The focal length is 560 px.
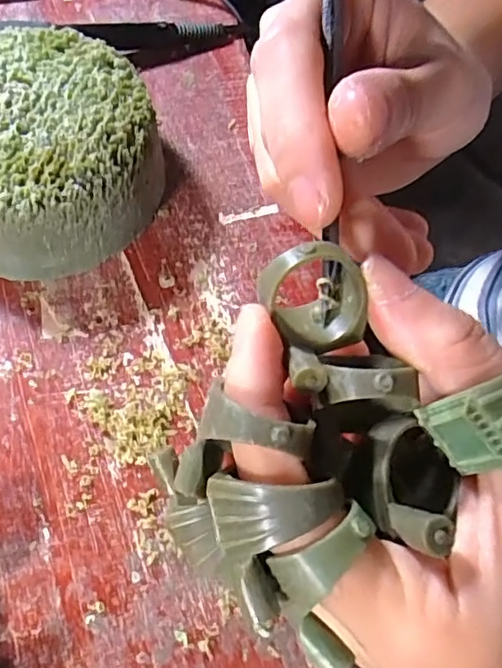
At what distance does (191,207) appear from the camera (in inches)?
10.11

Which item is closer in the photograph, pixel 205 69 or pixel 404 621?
pixel 404 621

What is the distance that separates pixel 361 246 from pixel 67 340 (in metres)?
0.129

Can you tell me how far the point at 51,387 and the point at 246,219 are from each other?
115mm

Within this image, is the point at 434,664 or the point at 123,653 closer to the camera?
the point at 434,664

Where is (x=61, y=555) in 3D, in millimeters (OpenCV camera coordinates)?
(-65, 75, 190)

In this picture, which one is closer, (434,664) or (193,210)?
(434,664)

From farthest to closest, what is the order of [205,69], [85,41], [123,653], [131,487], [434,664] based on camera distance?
[205,69]
[85,41]
[131,487]
[123,653]
[434,664]

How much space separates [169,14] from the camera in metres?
0.310

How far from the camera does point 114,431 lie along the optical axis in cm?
20.8

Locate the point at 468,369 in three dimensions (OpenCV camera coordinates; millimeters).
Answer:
(43, 7, 122)

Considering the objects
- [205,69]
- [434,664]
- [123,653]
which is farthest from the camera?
[205,69]

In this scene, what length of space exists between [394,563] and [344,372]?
0.037 m

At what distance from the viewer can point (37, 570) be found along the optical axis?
0.187 meters

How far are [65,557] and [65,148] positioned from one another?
0.487 ft

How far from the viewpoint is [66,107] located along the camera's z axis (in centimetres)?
21.3

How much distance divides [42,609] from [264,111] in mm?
168

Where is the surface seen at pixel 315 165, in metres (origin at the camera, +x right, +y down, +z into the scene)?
(0.013, -0.037, 0.123)

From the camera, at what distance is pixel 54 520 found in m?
0.194

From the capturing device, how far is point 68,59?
0.223 metres

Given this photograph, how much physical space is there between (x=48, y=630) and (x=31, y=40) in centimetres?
22.8

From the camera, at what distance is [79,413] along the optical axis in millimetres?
210

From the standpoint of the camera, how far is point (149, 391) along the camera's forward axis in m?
0.217
